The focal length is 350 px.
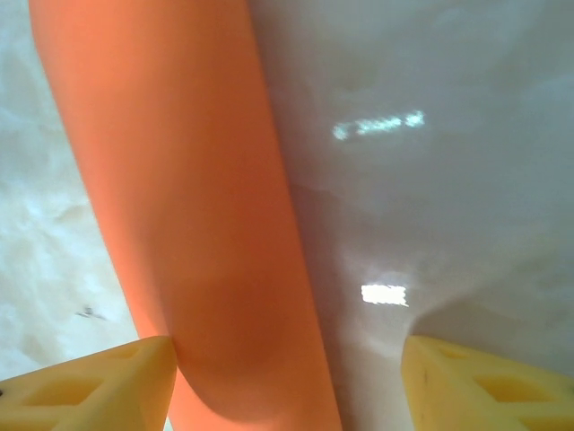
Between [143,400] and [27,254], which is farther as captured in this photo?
[27,254]

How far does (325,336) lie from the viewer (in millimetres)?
102

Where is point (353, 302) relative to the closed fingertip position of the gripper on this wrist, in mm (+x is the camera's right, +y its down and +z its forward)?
(17, -13, 1)

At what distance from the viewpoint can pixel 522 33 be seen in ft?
0.20

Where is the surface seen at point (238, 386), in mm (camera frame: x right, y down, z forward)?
(-13, 43, 90)

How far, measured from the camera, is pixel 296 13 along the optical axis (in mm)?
78

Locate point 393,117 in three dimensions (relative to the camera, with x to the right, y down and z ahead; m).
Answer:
(0.023, -0.022, 0.076)

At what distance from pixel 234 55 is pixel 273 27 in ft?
0.05

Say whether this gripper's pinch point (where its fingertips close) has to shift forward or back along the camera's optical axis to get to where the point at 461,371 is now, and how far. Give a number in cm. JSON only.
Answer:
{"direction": "back", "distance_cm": 2.4}

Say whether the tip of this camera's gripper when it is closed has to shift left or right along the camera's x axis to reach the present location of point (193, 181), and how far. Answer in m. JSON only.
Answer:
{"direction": "left", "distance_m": 0.021}

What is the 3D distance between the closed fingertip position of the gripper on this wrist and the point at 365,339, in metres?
0.02

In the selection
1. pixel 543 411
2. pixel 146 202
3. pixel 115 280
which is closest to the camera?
pixel 543 411

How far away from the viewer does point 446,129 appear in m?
0.07

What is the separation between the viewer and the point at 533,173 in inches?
2.68

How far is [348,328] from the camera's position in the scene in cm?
9.8

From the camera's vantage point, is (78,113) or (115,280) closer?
(78,113)

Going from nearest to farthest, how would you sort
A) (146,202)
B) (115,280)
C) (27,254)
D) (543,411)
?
(543,411)
(146,202)
(115,280)
(27,254)

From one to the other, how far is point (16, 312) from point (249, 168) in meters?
0.18

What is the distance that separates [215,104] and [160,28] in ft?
0.06

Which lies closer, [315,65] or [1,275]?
[315,65]

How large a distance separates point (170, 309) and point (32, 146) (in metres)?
0.10

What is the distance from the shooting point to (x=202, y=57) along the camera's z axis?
7.1 cm

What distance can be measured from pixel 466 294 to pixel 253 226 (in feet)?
0.17

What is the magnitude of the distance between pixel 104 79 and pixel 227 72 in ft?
0.08

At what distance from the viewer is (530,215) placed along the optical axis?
0.07m

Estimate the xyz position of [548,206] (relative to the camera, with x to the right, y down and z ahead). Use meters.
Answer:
(0.051, -0.002, 0.069)

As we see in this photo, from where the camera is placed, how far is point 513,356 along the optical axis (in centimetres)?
8.0
